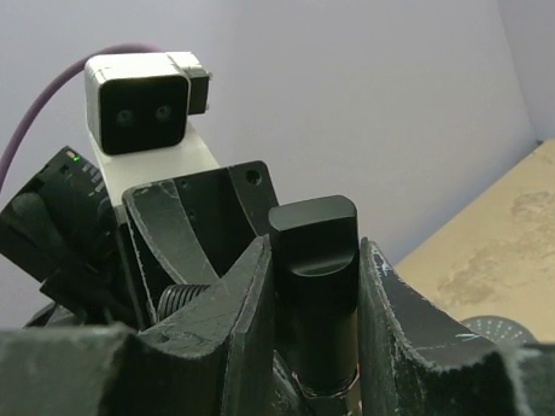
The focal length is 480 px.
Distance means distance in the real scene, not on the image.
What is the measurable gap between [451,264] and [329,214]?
0.634 meters

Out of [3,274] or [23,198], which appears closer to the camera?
[23,198]

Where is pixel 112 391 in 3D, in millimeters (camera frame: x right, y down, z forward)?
(-13, 14, 38)

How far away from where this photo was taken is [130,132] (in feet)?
0.740

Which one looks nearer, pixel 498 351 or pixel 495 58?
pixel 498 351

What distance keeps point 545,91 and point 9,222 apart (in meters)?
0.869

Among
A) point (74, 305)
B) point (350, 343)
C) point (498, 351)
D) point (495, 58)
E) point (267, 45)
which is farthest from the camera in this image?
point (495, 58)

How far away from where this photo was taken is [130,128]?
0.735 feet

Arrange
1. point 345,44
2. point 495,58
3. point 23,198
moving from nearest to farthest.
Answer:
point 23,198 < point 345,44 < point 495,58

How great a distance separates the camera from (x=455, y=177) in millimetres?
835

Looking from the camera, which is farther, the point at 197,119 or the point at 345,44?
the point at 345,44

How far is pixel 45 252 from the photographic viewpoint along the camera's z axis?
282 mm

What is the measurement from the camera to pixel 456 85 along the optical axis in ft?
2.630

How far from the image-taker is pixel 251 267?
11.9cm

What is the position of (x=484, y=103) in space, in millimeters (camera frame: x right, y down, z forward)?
(378, -192, 832)

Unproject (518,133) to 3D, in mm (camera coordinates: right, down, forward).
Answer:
(467, -145, 878)

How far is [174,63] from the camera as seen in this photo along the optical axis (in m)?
0.227

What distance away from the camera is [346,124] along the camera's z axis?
2.404 ft

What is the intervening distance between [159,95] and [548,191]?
0.716 m

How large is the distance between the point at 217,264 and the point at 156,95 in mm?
82

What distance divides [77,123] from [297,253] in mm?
539

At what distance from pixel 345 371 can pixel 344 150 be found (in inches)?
24.09

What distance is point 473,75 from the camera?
81.2cm
